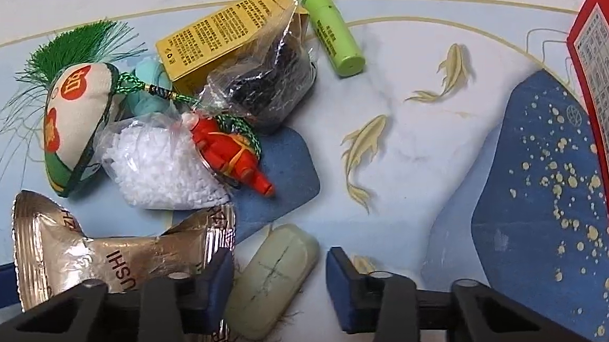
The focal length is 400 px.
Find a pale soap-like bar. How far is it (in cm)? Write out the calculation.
Position in the image: (284, 259)
Opposite edges: (235, 332), (303, 231)
Size in pixels = sqrt((303 - 235)^2 + (332 - 231)^2) = 122 px
True size ≈ 5.3 cm
Depth = focal length * true size / size in pixels = 400 * 5.3 / 122 = 17.4 cm
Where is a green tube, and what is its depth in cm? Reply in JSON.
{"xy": [340, 45], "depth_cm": 20.0}
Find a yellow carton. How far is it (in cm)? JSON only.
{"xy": [190, 53], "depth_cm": 19.4}
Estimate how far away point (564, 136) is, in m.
0.175
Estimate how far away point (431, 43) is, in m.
0.211
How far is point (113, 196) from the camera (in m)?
0.203
